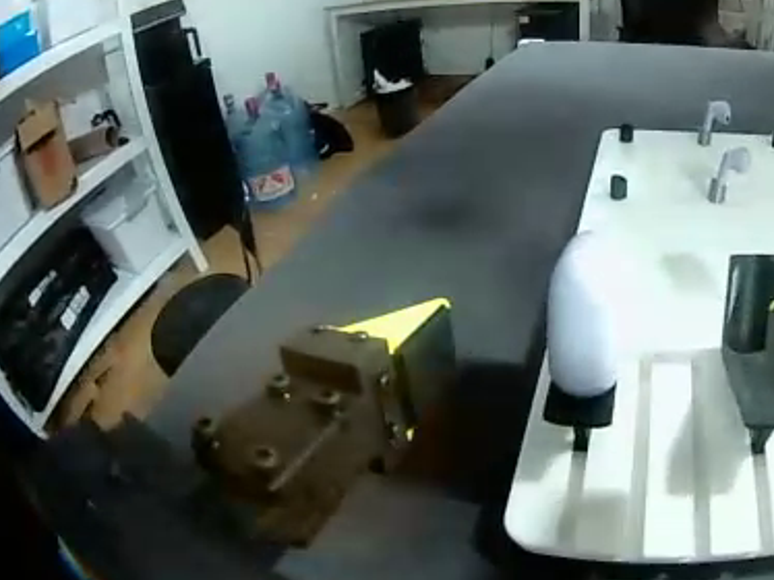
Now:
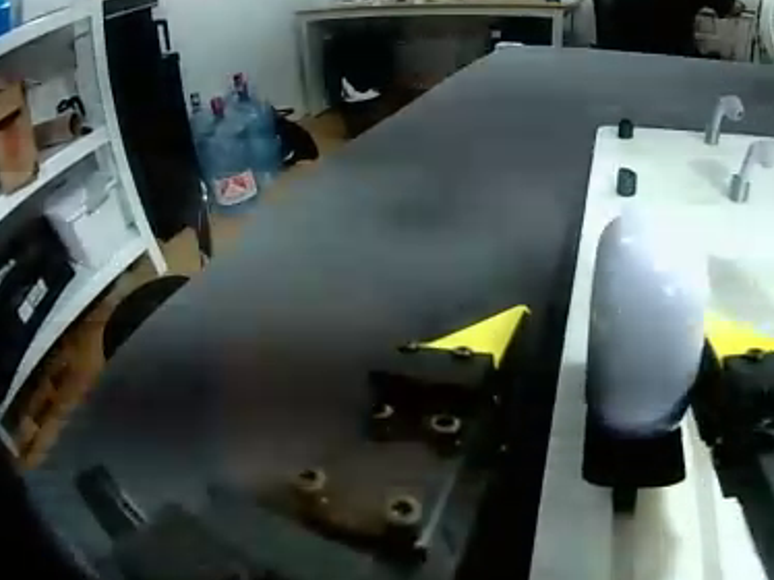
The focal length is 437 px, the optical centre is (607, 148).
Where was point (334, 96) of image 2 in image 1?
[367, 87]
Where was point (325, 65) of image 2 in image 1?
[357, 57]
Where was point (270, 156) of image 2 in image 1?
[305, 150]
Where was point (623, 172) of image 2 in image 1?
[616, 178]
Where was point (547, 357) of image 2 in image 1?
[539, 334]
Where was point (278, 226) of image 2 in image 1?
[327, 233]
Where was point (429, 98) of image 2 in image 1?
[454, 104]
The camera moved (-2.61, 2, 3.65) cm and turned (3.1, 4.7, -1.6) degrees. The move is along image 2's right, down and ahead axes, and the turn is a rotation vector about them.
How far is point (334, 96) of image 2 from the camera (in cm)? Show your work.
In image 1: (367, 87)
Lens distortion: too large to triangulate
Estimated depth ≈ 255.4 cm
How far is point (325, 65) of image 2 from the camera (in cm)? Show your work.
In image 1: (357, 57)
Lens distortion: too large to triangulate
Estimated depth ≈ 249.3 cm
